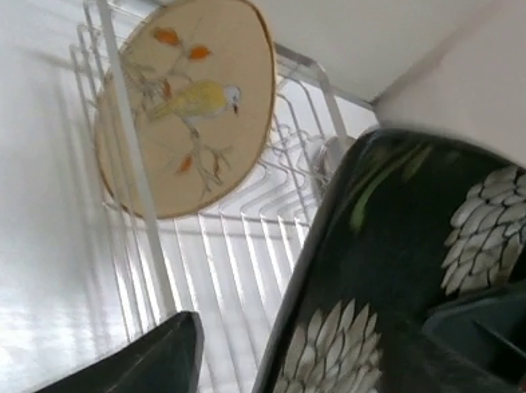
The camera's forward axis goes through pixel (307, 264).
**Question:** I'm trying to figure out where the painted bird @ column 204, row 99 is compared to the tips of the gripper fingers. Can you give me x, y, z in m? The axes follow the camera: x forward, y right, z up.
**Answer:** (0.296, -0.082, 0.157)

